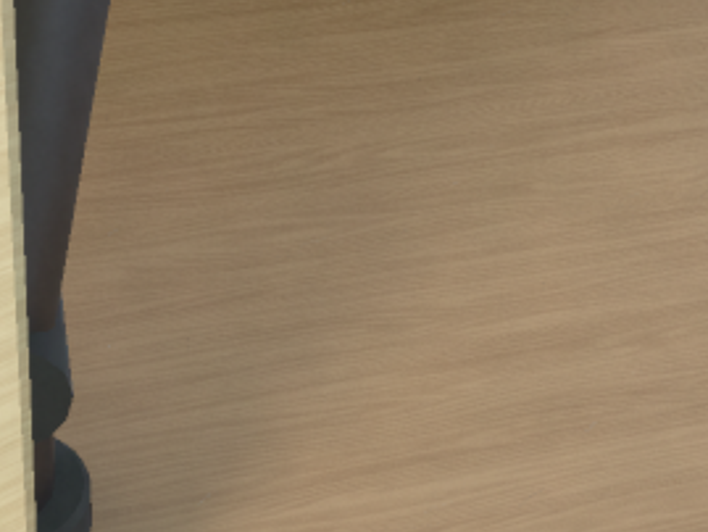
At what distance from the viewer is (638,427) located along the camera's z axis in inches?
44.56

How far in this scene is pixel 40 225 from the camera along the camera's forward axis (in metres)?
0.853

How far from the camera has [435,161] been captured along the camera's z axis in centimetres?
132.8

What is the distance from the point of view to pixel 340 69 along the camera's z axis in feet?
4.628

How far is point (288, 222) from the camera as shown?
1259 mm
